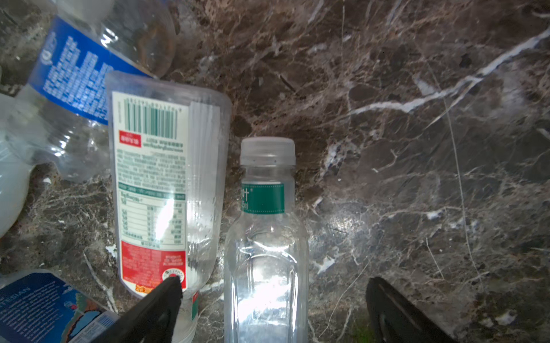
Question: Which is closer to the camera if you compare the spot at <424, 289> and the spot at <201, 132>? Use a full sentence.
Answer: Of the spot at <424, 289> and the spot at <201, 132>, nearest the camera position is the spot at <201, 132>.

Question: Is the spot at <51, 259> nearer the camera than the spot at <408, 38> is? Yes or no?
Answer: No

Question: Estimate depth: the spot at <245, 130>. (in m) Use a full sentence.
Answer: Seen from the camera, the spot at <245, 130> lies at a depth of 0.162 meters.

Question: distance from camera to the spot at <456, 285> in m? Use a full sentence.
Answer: The spot at <456, 285> lies at roughly 0.165 meters from the camera.

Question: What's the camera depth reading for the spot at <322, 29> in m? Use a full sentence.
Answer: The camera sees the spot at <322, 29> at a depth of 0.145 meters.

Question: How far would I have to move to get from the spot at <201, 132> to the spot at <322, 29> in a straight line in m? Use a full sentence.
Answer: The spot at <201, 132> and the spot at <322, 29> sit about 0.120 meters from each other.

